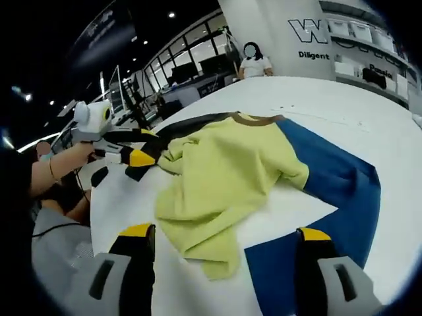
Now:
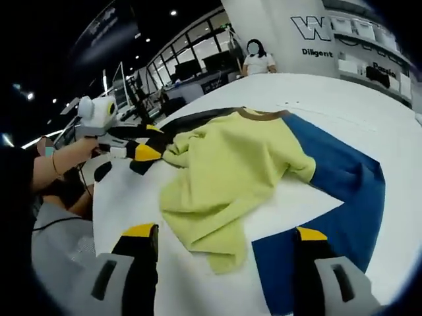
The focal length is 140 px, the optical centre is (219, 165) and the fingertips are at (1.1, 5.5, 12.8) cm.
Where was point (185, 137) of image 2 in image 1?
[179, 144]
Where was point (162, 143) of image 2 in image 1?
[157, 149]
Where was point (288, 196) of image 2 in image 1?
[281, 203]
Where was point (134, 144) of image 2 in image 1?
[129, 150]
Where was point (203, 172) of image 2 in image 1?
[197, 179]
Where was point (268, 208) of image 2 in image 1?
[261, 215]
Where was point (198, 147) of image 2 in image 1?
[192, 153]
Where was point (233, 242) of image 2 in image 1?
[226, 249]
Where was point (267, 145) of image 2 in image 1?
[259, 152]
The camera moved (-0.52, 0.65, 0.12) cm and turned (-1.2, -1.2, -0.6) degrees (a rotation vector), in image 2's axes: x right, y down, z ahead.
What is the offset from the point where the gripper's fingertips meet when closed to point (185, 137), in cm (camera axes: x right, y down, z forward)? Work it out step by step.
Match in image 1: (179, 144)
Lens distortion: small
With the camera's turn undone = (179, 144) rotated by (1.2, 1.2, 0.6) degrees = (182, 141)
Parallax in y = 141 − 137 = 4 px, too small to triangulate
Depth by eye ≈ 31.2 cm
Right of the camera ≈ -7.7 cm
Down from the camera ≈ -6.4 cm
From the fingertips = (right, down, depth) − fingertips = (-7.7, -6.4, 31.2) − (1.1, 5.5, 12.8) = (-8.8, -11.9, 18.4) cm
Between the fingers? no
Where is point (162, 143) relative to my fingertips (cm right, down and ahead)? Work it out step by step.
Match in image 1: (157, 149)
Lens distortion: small
With the camera's turn undone = (157, 149) rotated by (1.2, 1.2, 0.6) degrees = (161, 146)
Parallax in y = 146 − 143 = 3 px, too small to triangulate
Depth by eye ≈ 31.9 cm
Right of the camera ≈ -13.9 cm
Down from the camera ≈ -5.4 cm
From the fingertips = (right, down, depth) − fingertips = (-13.9, -5.4, 31.9) − (1.1, 5.5, 12.8) = (-15.0, -10.9, 19.1) cm
Between the fingers? no
